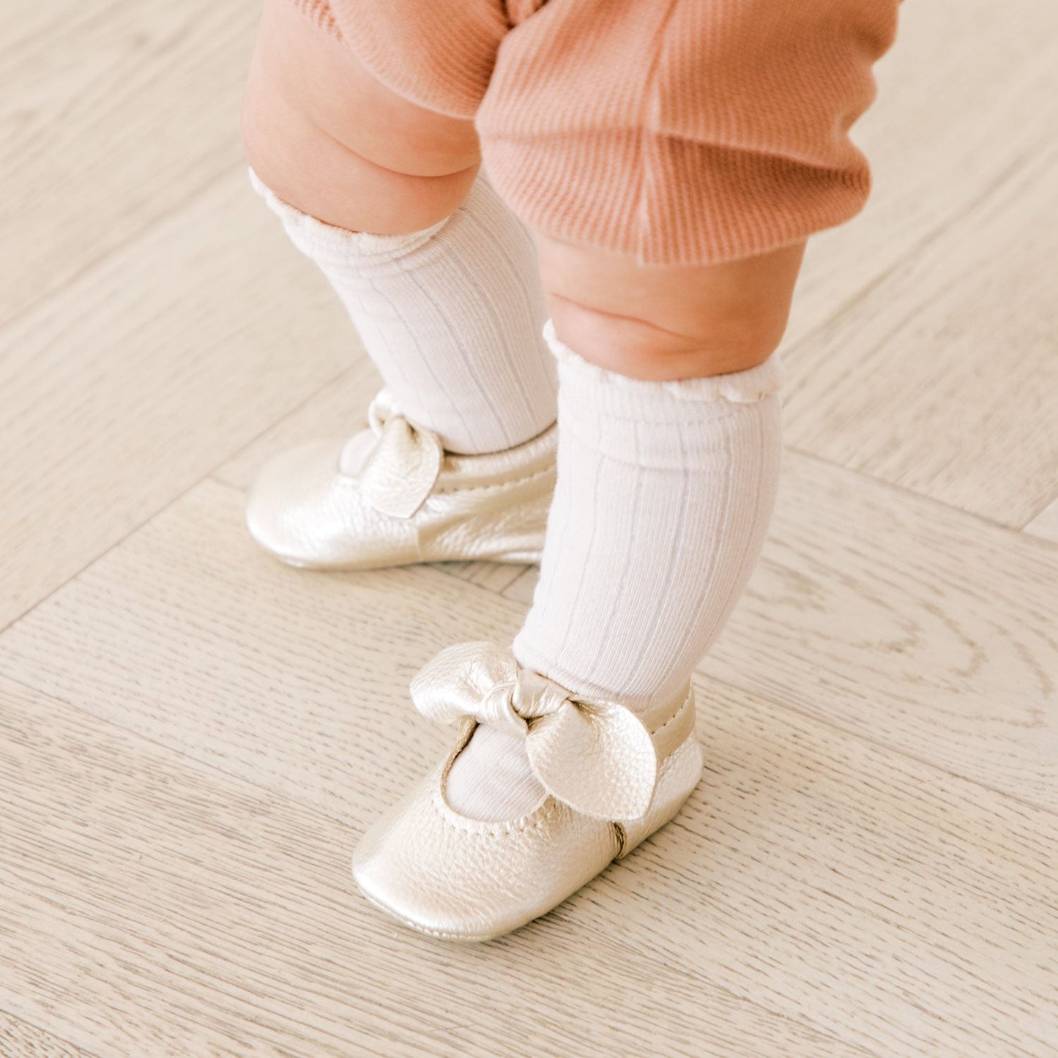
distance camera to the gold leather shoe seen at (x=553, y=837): 61 centimeters
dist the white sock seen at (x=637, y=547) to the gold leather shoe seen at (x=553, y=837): 10 centimeters
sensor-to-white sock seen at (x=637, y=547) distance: 57 centimeters
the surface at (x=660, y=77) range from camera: 48 centimeters
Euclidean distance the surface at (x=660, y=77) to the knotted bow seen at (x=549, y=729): 20 centimeters
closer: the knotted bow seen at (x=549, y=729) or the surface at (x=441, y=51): The surface at (x=441, y=51)
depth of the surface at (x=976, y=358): 81 centimeters
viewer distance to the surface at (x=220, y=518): 77 centimeters
